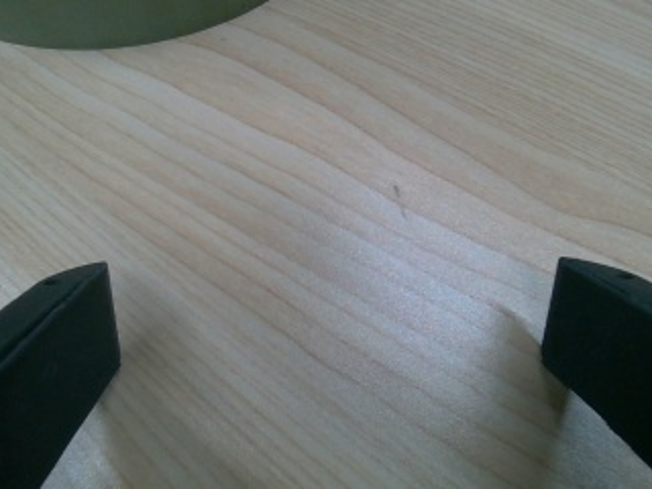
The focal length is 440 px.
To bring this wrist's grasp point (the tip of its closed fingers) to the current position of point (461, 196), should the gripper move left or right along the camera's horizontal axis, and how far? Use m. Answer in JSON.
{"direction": "right", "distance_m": 0.035}

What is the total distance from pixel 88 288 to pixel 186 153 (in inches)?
2.28

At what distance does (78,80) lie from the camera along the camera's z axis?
0.128 meters

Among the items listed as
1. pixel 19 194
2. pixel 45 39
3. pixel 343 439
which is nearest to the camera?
pixel 343 439

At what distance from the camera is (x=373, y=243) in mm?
109

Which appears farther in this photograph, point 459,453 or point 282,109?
point 282,109

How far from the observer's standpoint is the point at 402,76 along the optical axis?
13.6 cm

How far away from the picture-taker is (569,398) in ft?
0.314

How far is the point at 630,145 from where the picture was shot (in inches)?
5.09

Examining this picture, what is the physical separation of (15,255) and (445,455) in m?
0.106

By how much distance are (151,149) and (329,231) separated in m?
0.054

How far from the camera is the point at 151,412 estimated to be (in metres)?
0.087

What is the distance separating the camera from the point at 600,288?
7.5cm

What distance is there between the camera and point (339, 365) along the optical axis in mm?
95

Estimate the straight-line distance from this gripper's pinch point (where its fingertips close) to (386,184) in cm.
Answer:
2.7

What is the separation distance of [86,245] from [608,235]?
12.9 cm

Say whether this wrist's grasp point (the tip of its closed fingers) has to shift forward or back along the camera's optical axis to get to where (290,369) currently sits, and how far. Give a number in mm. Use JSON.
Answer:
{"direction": "back", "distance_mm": 19}

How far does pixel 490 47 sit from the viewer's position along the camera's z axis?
0.474 feet

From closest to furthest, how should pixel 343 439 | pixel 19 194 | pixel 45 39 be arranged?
pixel 343 439
pixel 19 194
pixel 45 39

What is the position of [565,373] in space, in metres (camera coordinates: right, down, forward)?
(0.045, 0.025, 0.087)

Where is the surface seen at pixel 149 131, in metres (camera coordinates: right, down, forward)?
(-0.049, -0.032, 0.120)

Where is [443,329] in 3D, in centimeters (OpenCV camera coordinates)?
(2.6, 1.9, 10.1)

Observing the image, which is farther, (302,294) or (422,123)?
(422,123)

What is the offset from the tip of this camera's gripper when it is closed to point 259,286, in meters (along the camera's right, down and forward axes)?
(-0.016, 0.003, -0.011)

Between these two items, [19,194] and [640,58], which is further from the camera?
[640,58]

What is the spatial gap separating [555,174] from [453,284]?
4.5 centimetres

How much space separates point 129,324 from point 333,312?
0.149 feet
